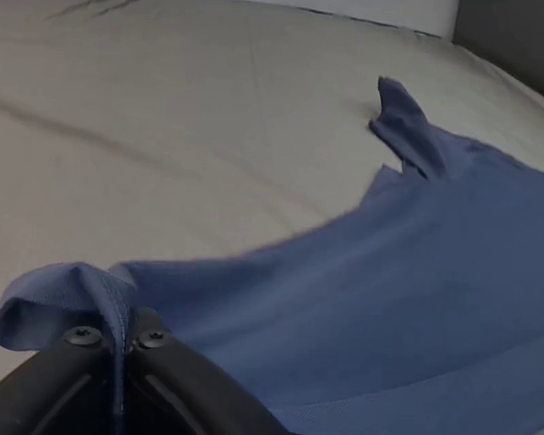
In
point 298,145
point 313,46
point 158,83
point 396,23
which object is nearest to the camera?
point 298,145

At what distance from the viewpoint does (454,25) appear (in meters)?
1.410

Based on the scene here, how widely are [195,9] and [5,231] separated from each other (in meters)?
0.919

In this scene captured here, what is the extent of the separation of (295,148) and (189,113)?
139 mm

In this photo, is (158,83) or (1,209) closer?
(1,209)

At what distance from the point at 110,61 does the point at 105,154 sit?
289 mm

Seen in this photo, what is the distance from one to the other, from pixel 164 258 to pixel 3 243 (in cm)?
12.3

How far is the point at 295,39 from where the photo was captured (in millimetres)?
851

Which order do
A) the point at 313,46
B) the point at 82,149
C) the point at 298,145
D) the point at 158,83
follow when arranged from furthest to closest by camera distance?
1. the point at 313,46
2. the point at 158,83
3. the point at 298,145
4. the point at 82,149

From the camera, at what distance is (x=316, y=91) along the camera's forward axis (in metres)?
0.607

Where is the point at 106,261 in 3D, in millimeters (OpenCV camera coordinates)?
(-115, 34, 260)

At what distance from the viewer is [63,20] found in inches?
27.93

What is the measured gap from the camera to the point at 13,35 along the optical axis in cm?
58.6

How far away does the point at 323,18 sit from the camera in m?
1.135

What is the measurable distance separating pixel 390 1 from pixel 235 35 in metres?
0.838

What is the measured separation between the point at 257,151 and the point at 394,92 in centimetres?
24.6

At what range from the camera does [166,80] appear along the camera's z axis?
528 millimetres

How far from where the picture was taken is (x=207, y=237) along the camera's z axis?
0.307 metres

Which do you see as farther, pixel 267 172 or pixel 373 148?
pixel 373 148

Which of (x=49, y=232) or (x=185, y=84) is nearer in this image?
(x=49, y=232)

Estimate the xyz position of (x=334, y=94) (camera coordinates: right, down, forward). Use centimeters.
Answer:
(10.8, -18.8, 61.1)

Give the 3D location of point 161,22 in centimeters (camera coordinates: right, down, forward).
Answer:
(-23.3, -44.6, 78.8)

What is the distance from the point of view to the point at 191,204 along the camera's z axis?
0.331m
